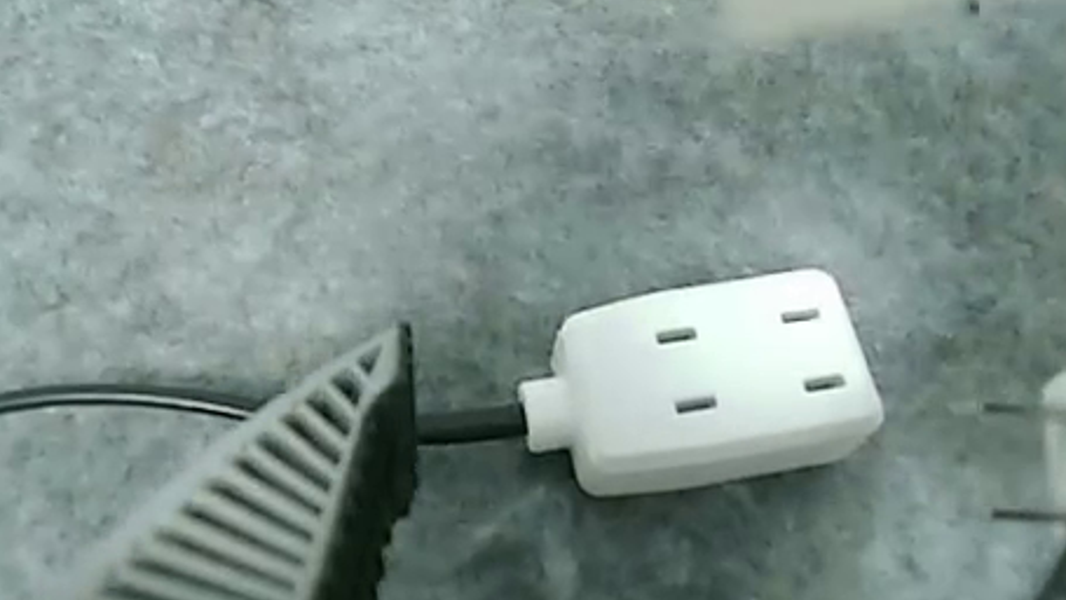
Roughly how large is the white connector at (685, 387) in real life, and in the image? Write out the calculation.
Physical size ≈ 5.6 cm
Edges: (525, 415), (862, 357)
Apparent size = √((862 - 525)² + (415 - 357)²) = 342 px
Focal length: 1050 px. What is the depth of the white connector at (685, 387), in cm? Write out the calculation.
Distance from the camera = focal length · physical size / apparent size = 1050 · 5.6 / 342 = 17.2 cm
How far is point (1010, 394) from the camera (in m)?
0.20
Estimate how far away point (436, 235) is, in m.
0.20
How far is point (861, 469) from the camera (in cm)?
18.4
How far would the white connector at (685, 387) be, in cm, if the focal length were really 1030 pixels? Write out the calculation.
Distance from the camera = focal length · physical size / apparent size = 1030 · 5.6 / 342 = 16.9 cm
